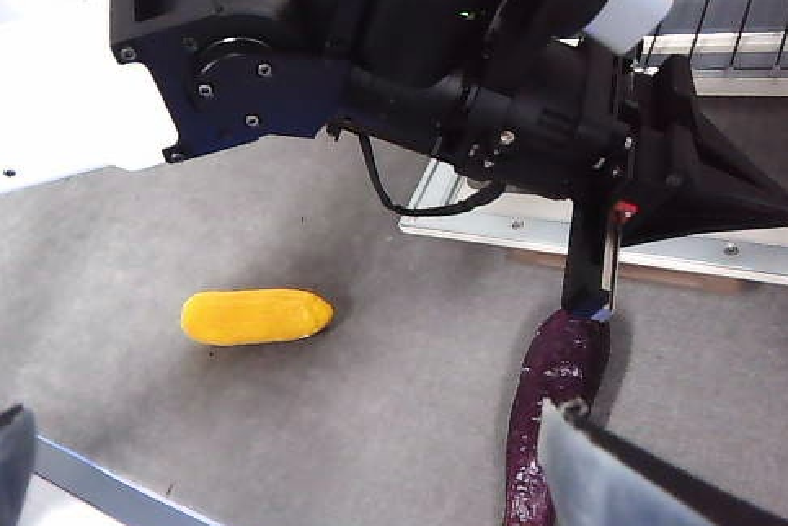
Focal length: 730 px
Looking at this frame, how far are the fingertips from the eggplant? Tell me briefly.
0.339 m, roughly.
